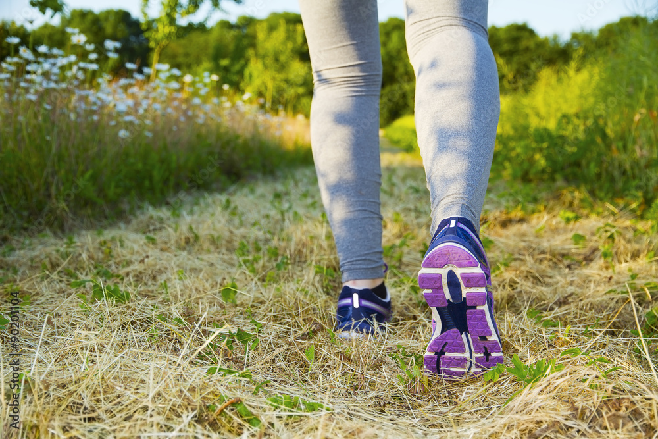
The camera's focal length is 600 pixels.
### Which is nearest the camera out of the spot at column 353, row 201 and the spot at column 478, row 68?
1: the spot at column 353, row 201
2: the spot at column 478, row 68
2

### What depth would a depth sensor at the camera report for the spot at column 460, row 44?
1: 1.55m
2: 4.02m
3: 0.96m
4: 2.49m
3

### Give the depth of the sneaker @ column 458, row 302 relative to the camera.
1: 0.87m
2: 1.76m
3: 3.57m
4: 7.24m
1

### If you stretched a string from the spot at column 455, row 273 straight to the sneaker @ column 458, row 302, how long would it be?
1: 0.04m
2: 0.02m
1

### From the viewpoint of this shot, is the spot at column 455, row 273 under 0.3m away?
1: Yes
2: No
2

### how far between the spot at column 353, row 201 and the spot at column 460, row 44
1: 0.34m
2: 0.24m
1

